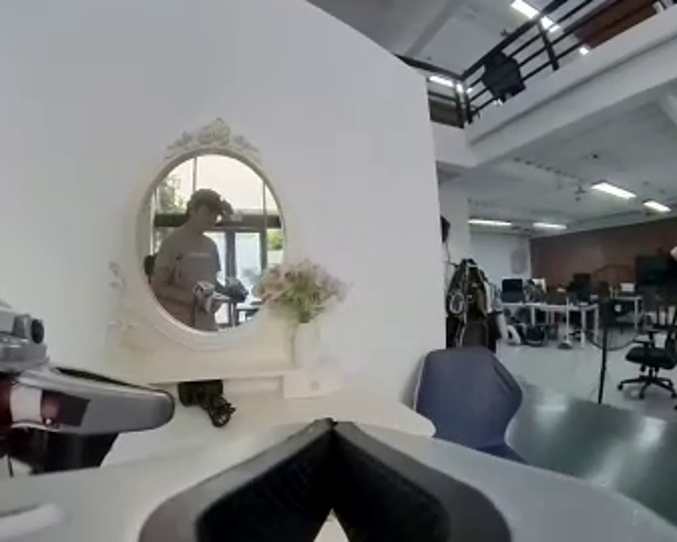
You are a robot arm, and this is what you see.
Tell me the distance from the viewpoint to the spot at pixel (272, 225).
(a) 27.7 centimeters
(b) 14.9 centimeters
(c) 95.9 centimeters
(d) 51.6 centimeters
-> c
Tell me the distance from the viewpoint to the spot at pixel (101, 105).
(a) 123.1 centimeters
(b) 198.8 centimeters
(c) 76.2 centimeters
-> c
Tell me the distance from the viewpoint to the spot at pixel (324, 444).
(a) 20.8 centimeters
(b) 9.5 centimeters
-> b
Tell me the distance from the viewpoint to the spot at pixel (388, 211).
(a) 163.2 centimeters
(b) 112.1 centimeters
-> b
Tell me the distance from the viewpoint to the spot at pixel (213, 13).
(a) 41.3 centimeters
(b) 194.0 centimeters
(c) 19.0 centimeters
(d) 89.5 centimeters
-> d
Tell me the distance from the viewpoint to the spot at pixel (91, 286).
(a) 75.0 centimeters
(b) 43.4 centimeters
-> a
